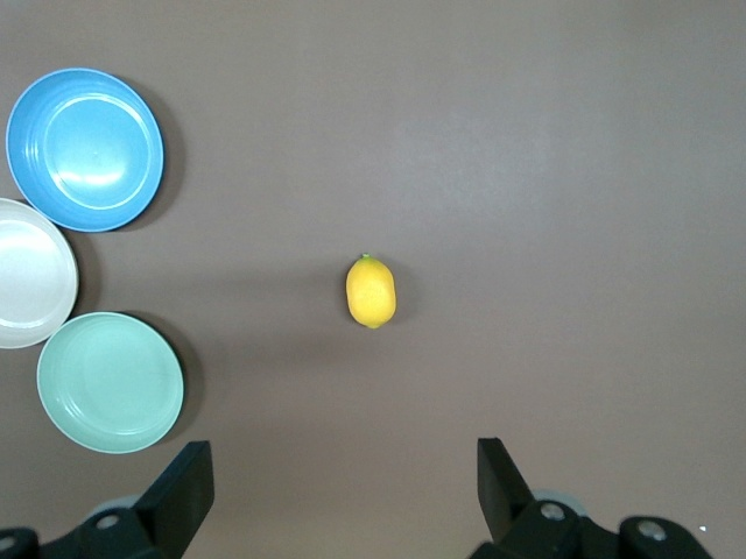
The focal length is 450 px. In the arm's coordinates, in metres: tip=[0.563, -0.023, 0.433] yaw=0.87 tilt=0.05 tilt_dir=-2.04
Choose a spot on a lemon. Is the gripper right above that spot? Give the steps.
Lemon: pixel (371, 294)
Spot straight below the gripper: (378, 291)
Gap right in the picture ≈ -0.009 m
Gap up in the picture ≈ -0.003 m
Picture right, in the arm's axes = (cos(yaw), sin(yaw)) = (cos(0.87), sin(0.87)) = (0.645, 0.764)
Picture up, in the arm's axes = (-sin(yaw), cos(yaw)) = (-0.764, 0.645)
Move = gap right × picture right + gap up × picture up = -0.009 × (0.645, 0.764) + (-0.003) × (-0.764, 0.645) = (-0.004, -0.009) m
Goal = tip + move = (0.563, -0.023) + (-0.004, -0.009) = (0.559, -0.032) m
Distance to move = √((-0.004)² + (-0.009)²) = 0.010 m
Lined up (within 0.02 m)? 0.010 < 0.02, so yes
